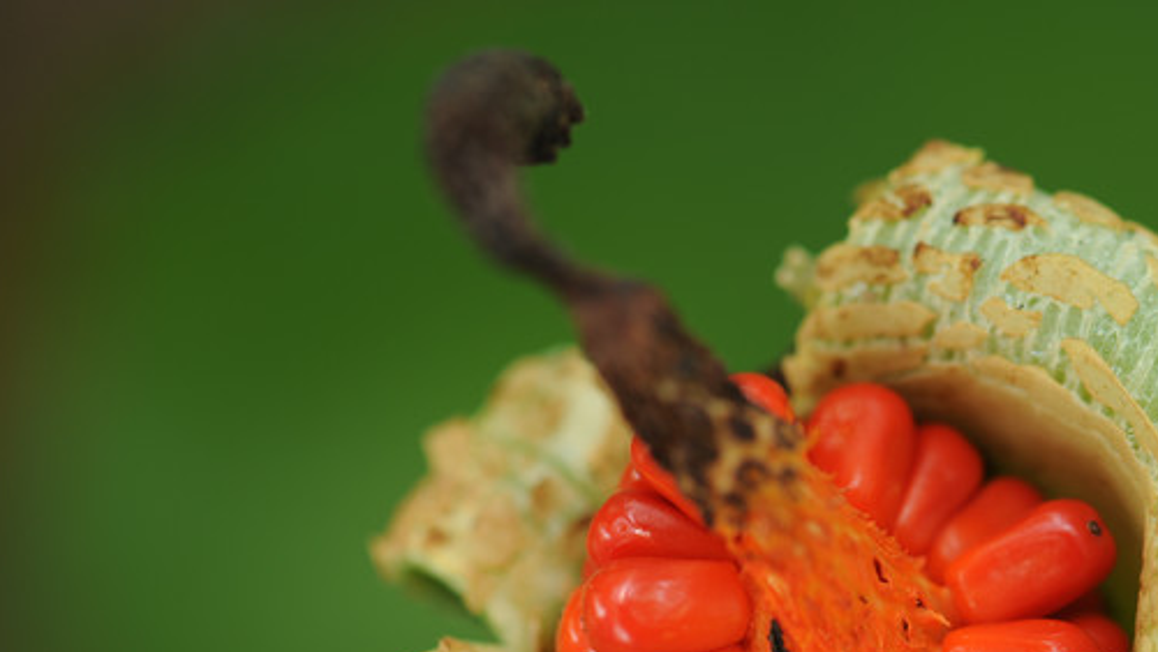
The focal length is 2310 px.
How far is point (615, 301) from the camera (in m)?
0.118
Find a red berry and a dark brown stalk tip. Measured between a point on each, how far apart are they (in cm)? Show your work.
Red berry: at (1034, 565), depth ≈ 13.8 cm
Dark brown stalk tip: at (602, 304), depth ≈ 11.8 cm
Gap across the image ≈ 2.8 cm
Depth gap = 13.8 - 11.8 = 2.0 cm
Straight-line distance = sqrt(gap across the image^2 + depth gap^2) = sqrt(2.8^2 + 2.0^2) = 3.4 cm
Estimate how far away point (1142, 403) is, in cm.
13.8
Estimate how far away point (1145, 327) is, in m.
0.138
